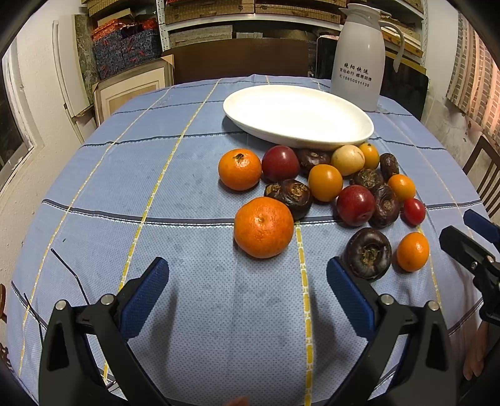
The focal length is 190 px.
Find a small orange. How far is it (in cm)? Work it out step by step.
Position in the image: (262, 221)
Edge pixels: (263, 196), (263, 258)
Apparent span = 258 - 196 = 62 px
True span ~ 4.6 cm
Distance = focal length * true span / apparent span = 190 * 4.6 / 62 = 14.1 cm
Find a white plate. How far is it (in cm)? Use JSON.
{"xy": [292, 116], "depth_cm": 31.5}
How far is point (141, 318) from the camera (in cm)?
7.0
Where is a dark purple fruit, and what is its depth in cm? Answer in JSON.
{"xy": [368, 253], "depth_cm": 12.5}
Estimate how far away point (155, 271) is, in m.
0.093
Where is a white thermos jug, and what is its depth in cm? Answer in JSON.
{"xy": [360, 82], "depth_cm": 33.0}
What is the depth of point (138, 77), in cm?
87.1
